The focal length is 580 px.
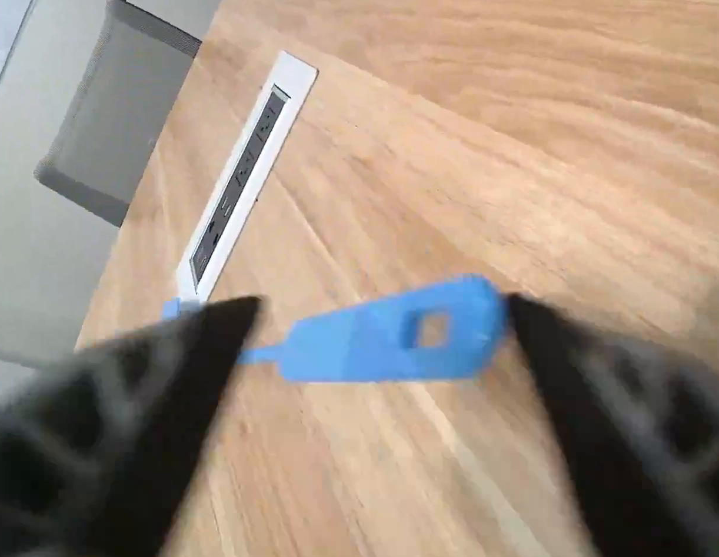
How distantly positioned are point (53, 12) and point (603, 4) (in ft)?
8.80

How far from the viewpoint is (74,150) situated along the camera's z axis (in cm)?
116.0

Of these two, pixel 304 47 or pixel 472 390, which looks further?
pixel 304 47

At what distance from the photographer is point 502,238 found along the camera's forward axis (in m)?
0.21

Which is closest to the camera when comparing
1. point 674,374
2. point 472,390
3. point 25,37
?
point 674,374

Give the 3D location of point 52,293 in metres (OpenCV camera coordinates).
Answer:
(-1.511, 0.103, 2.808)

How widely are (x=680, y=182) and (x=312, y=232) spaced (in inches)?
9.08

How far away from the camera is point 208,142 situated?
0.65 metres

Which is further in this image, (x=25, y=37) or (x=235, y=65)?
(x=25, y=37)

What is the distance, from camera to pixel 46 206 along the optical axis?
2.61m

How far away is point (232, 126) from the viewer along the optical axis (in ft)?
1.91

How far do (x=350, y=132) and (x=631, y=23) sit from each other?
0.19m

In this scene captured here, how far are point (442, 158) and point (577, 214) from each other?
86mm

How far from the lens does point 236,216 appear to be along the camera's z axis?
48.1cm

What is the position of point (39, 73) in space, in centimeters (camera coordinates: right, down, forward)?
(-141.4, -85.8, 232.6)

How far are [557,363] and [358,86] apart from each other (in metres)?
0.29

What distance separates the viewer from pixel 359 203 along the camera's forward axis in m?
0.31

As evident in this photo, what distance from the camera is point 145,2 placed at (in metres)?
2.34

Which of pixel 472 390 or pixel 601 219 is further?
pixel 472 390

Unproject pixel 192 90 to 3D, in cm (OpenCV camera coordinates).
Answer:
(-26.3, -28.5, 85.3)

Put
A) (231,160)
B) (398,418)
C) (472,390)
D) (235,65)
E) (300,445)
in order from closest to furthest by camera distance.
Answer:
(472,390)
(398,418)
(300,445)
(231,160)
(235,65)

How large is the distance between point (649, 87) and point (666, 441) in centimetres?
13.8

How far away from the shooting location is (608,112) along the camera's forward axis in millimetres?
182
